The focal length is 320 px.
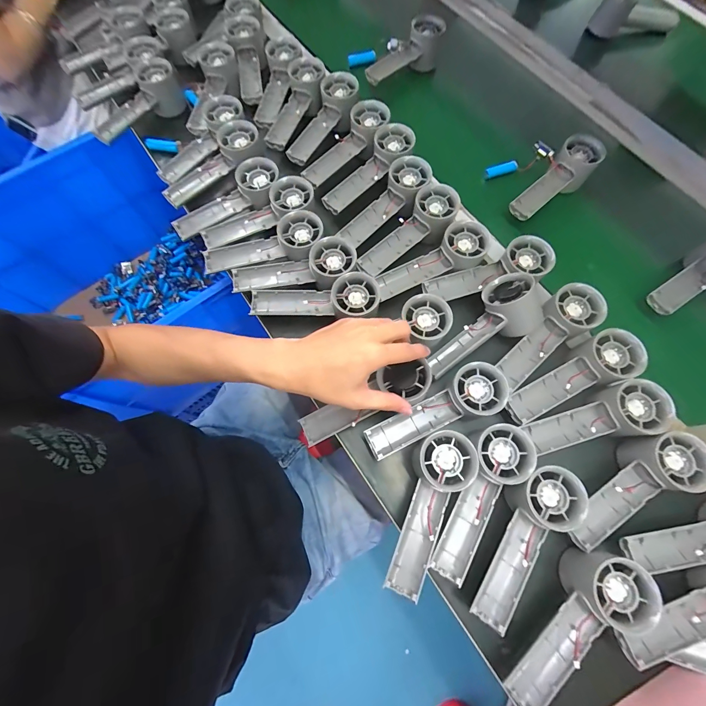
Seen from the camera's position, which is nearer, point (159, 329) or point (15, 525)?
point (15, 525)

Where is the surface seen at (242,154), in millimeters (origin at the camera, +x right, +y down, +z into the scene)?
(-153, -275, 450)

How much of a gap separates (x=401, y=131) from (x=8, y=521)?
0.596 m

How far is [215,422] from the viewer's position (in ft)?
1.791

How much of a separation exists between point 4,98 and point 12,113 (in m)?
0.027

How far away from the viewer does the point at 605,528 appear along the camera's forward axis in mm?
324

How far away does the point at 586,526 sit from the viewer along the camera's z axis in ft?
1.086

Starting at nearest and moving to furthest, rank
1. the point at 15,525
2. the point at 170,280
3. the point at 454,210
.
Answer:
the point at 15,525
the point at 454,210
the point at 170,280

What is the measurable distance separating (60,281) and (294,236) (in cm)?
75.8

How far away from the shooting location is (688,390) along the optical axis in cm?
83.6

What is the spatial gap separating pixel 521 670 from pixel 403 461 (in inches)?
7.96

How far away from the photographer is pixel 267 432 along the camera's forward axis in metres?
0.549

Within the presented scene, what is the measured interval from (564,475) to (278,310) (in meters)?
0.358

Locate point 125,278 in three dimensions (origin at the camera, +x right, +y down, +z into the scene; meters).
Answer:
(-0.612, -0.201, 0.870)

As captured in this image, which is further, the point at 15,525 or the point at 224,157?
the point at 224,157

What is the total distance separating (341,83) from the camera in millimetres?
492

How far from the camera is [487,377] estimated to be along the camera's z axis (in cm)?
35.5

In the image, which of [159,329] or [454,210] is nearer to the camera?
[159,329]

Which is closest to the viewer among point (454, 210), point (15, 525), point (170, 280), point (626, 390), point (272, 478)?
point (15, 525)

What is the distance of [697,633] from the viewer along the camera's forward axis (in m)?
0.293

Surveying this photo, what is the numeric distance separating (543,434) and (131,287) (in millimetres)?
958

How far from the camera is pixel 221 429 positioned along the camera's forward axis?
537 mm

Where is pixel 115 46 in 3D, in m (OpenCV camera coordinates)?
(-0.394, -0.508, 0.536)
